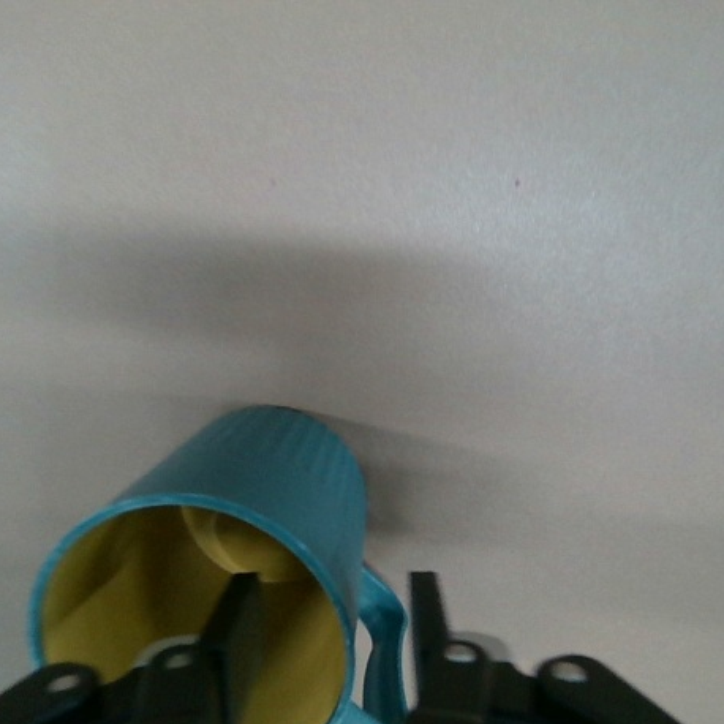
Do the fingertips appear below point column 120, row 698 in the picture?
no
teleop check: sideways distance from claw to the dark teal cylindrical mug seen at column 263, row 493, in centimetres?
1.6 centimetres to the left
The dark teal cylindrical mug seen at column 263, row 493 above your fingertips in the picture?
yes
